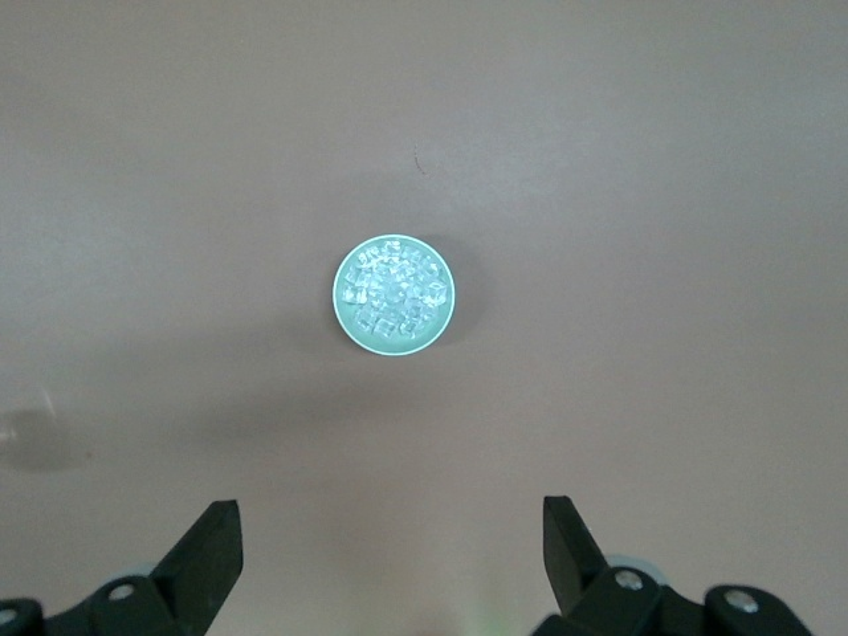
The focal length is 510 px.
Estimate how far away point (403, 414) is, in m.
0.645
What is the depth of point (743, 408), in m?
0.652
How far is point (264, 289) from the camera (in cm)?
61.7
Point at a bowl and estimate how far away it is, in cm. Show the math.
Pixel: (341, 318)
Edge pixels: (331, 295), (455, 295)
Size in pixels = 455 - 331 = 124 px
Physical size ≈ 13.7 cm
Depth = focal length · physical size / size in pixels = 510 · 13.7 / 124 = 56.3 cm
